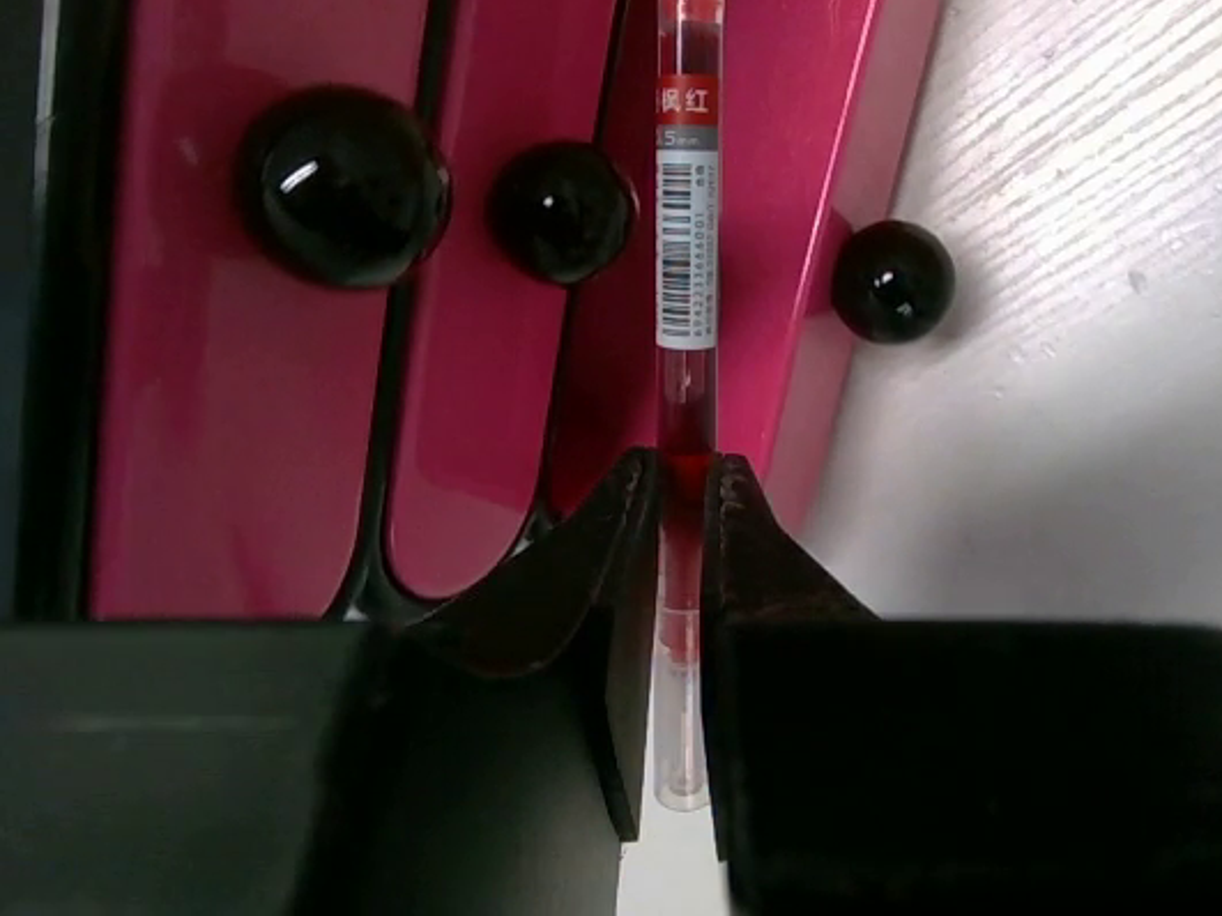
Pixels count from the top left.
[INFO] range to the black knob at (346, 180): 126 mm
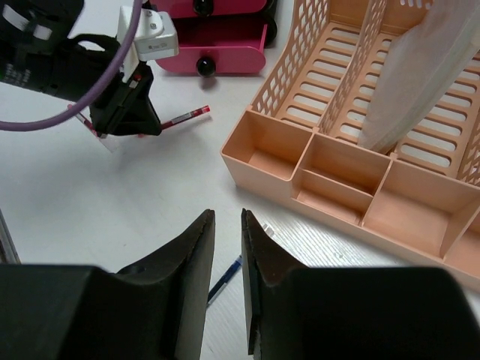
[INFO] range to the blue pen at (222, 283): 345 mm
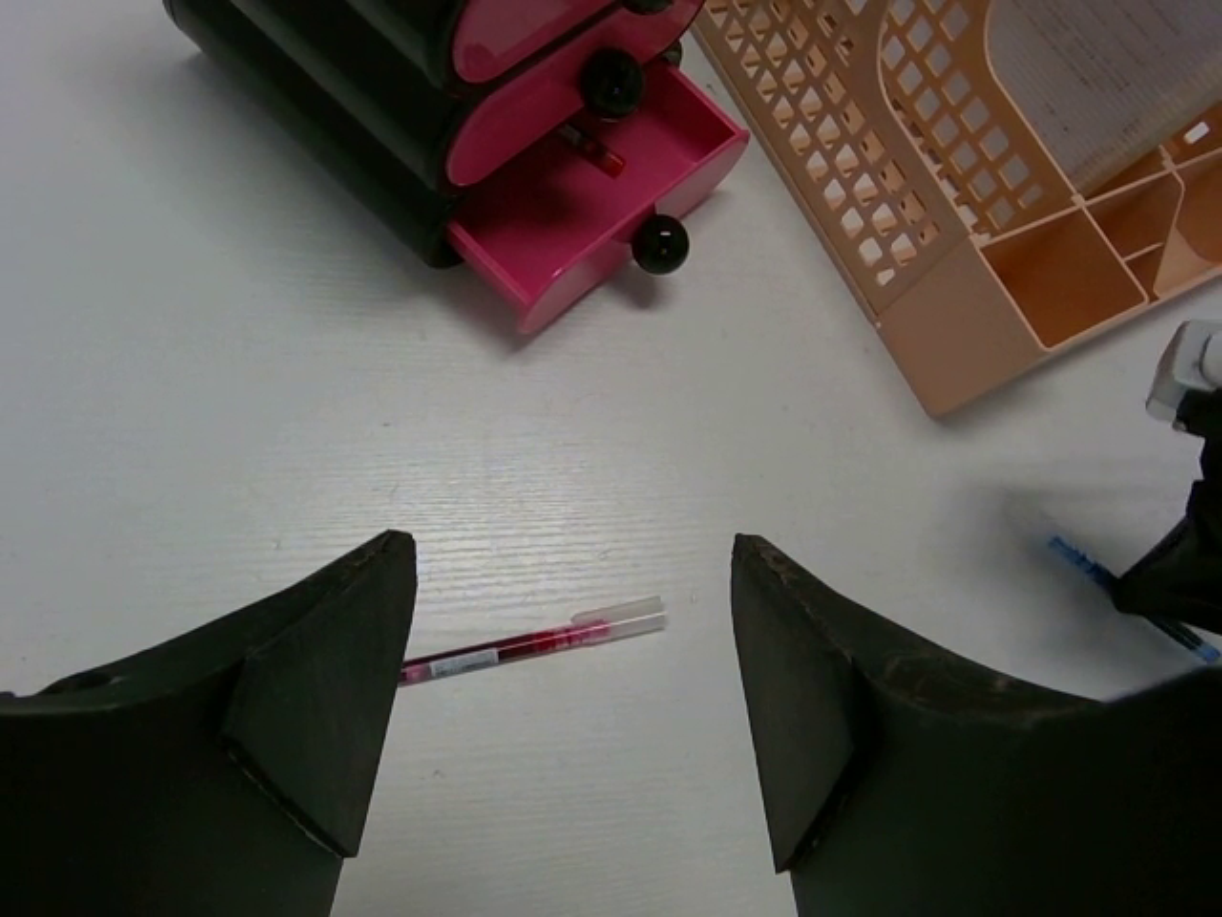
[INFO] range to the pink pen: 360 mm
